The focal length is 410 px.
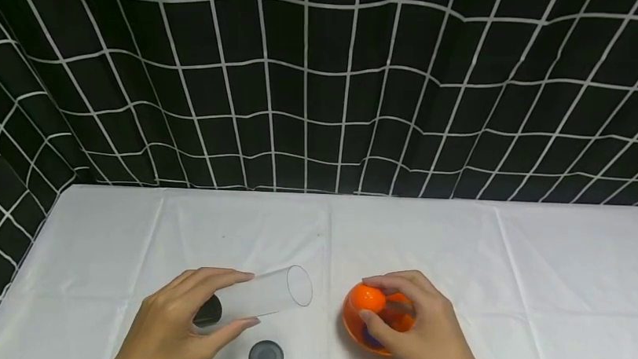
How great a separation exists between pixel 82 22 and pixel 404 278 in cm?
48.9

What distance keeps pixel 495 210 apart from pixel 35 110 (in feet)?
2.435

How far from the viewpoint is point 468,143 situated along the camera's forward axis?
595mm

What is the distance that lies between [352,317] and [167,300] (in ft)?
0.711

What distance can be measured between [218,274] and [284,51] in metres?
0.313

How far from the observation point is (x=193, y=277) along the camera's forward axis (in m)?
0.389

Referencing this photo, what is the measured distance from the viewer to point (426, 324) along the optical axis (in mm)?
397

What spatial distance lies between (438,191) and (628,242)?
0.301m

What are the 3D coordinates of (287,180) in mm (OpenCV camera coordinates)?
(-54, 3, 695)

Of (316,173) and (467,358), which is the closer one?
(467,358)

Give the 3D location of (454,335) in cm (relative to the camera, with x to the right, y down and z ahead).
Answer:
(13.6, 17.3, 39.6)

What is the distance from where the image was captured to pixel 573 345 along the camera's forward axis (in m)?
0.531

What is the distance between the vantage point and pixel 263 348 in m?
0.507

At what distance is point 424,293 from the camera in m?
0.413

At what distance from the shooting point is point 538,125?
57.1cm

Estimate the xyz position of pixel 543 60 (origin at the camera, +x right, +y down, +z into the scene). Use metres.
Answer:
(0.259, -0.151, 0.503)

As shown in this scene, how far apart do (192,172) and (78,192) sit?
19.6cm

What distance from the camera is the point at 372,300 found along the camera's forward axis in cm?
44.5

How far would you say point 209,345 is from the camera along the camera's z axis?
0.374 m
